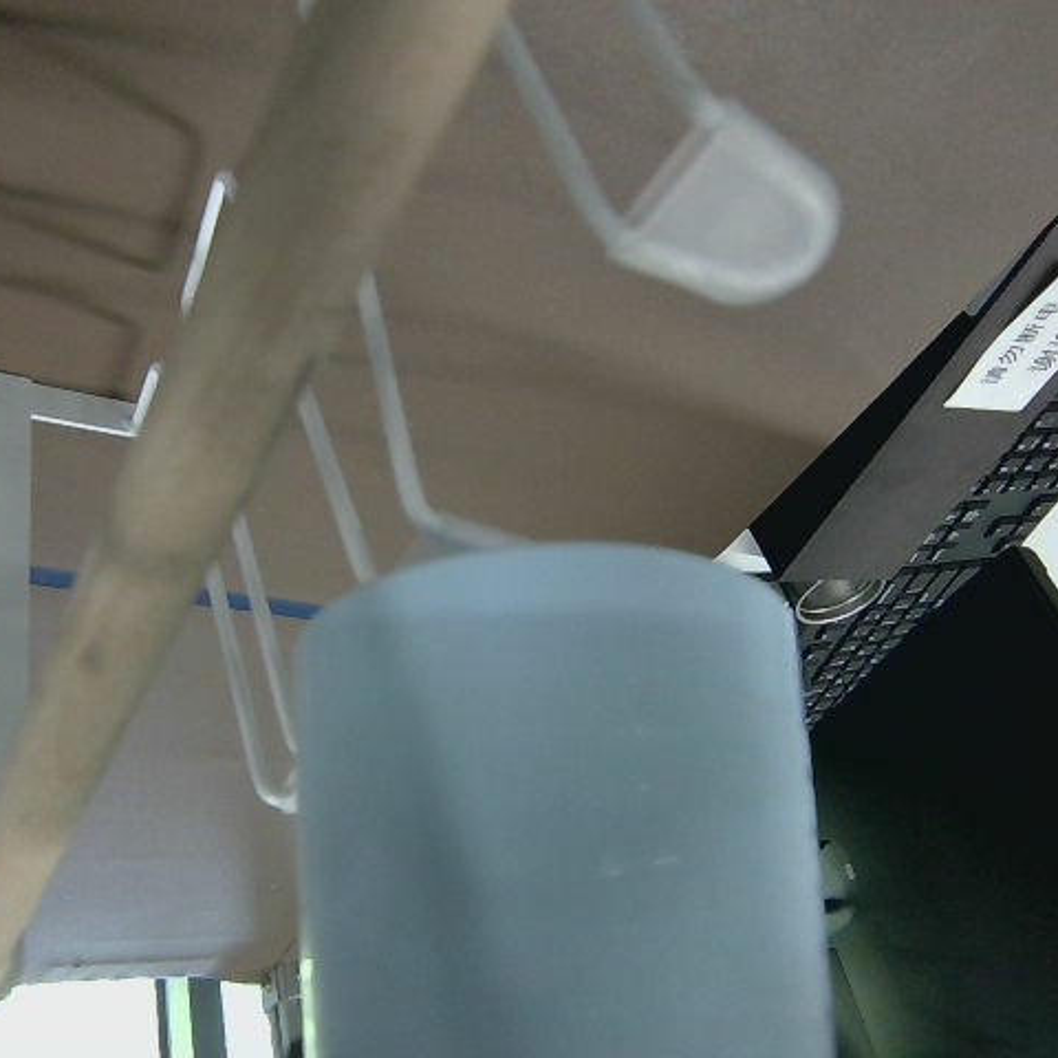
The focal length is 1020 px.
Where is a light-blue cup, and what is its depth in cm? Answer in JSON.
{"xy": [560, 832], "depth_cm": 10.3}
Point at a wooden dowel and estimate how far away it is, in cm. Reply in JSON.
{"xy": [380, 71], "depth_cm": 7.5}
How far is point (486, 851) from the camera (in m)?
0.10
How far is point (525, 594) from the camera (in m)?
0.11
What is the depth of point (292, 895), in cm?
63.3
